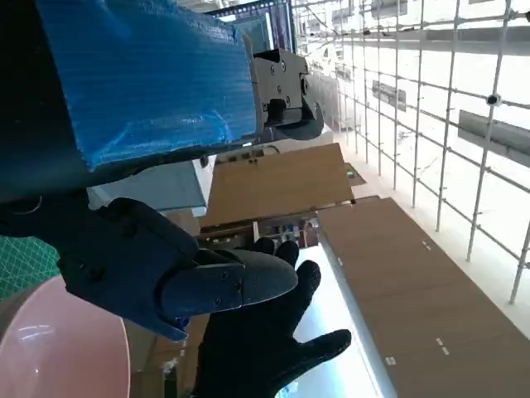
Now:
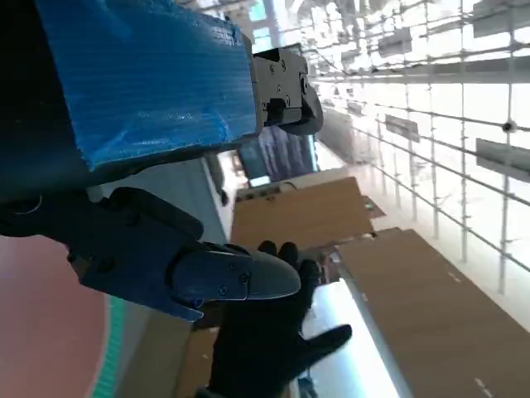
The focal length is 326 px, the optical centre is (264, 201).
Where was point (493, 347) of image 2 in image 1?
[455, 311]
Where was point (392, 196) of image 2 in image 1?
[373, 164]
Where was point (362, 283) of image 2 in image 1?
[339, 249]
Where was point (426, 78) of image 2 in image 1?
[417, 44]
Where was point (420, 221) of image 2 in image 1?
[398, 190]
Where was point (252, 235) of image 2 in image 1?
[231, 199]
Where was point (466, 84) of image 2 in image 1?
[457, 53]
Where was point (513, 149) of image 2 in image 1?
[494, 123]
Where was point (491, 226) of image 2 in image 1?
[466, 198]
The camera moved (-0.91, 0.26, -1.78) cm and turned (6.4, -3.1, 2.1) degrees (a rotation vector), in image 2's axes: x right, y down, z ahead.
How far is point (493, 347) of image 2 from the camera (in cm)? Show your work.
Same point in image 1: (455, 311)
Lens distortion: small
Without the rotation = (455, 311) rotated by (-6.4, 3.1, -2.1) degrees = (494, 350)
Disparity in y = 350 - 347 = 3 px, too small to triangulate
Depth by eye: about 185.7 cm
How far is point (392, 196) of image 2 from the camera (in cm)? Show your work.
Same point in image 1: (373, 164)
Lens distortion: small
Without the rotation = (373, 164) rotated by (-6.4, 3.1, -2.1) degrees = (391, 196)
Disparity in x = 391 - 392 = -1 px, too small to triangulate
Depth by eye: about 433.0 cm
